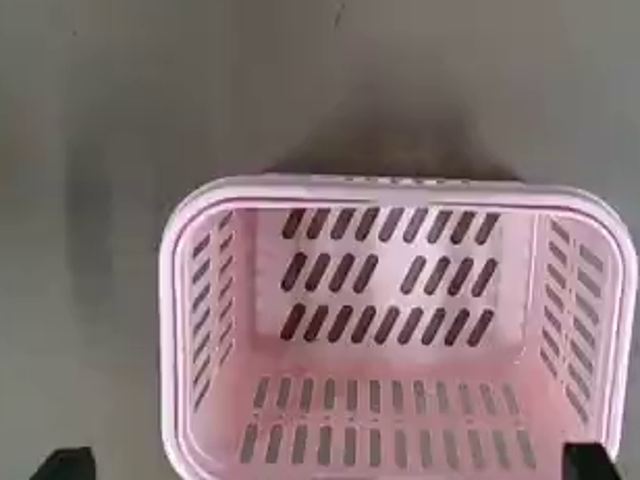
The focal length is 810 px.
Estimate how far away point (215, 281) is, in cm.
53.5
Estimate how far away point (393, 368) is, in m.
0.627
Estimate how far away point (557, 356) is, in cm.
56.9
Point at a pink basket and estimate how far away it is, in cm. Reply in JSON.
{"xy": [381, 341], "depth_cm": 62.9}
